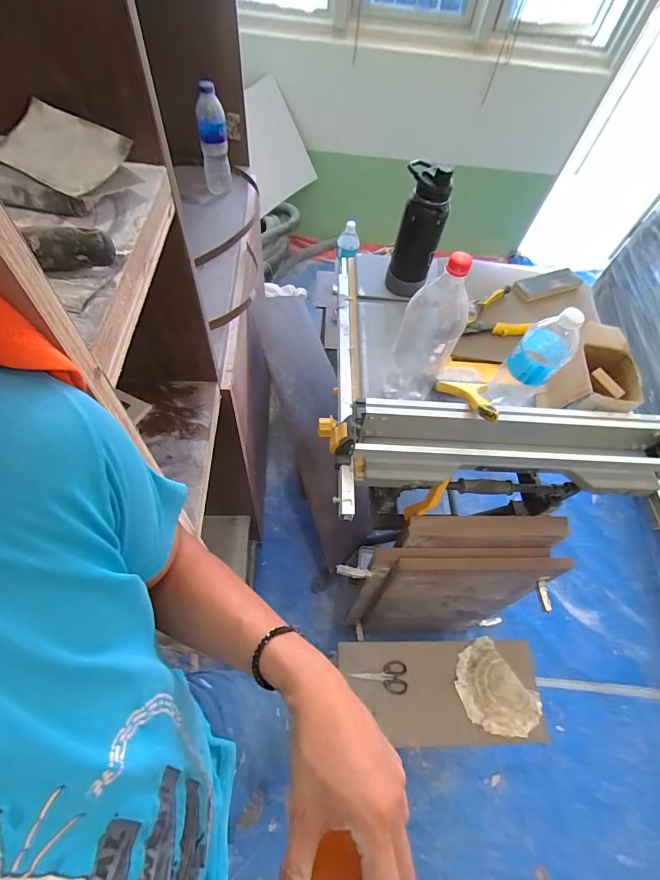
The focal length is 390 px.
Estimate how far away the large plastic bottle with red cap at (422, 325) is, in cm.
63.7
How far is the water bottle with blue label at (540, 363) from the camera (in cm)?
65.8
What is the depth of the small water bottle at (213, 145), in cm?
89.7
